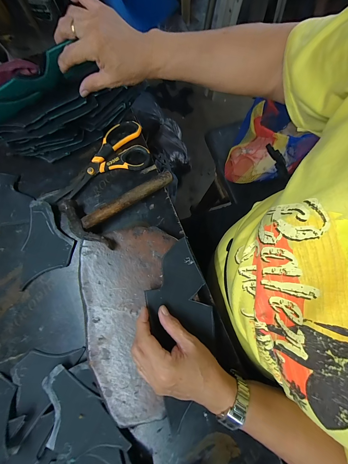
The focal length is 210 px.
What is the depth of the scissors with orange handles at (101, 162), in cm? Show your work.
Opposite edges: (39, 198), (150, 152)
Actual size ≈ 21.9 cm
Size in the image = √((150 − 39)² + (198 − 152)²) = 120 px
Depth = focal length × actual size / size in the image = 210 × 21.9 / 120 = 38.3 cm
